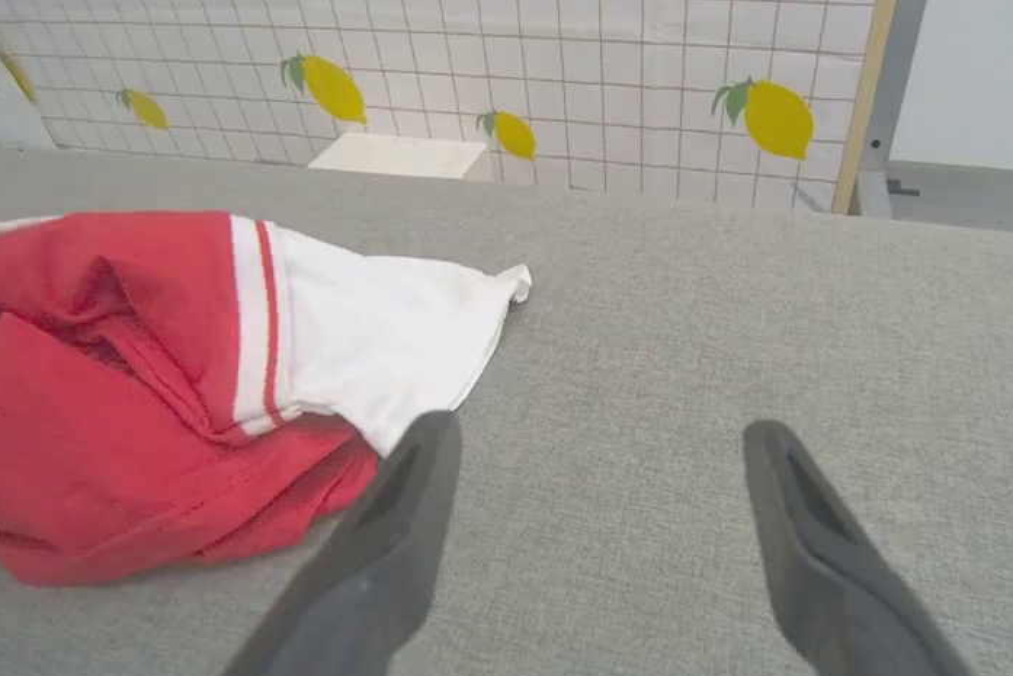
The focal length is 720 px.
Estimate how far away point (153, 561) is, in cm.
22.9
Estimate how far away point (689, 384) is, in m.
0.29
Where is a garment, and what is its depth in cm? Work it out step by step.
Pixel: (82, 385)
Endpoints: (132, 212), (136, 572)
Size in pixels = sqrt((136 - 132)**2 + (572 - 212)**2) = 360 px
Real size ~ 12.2 cm
Distance from the camera = focal length * real size / size in pixels = 720 * 12.2 / 360 = 24.4 cm
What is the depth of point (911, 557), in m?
0.23
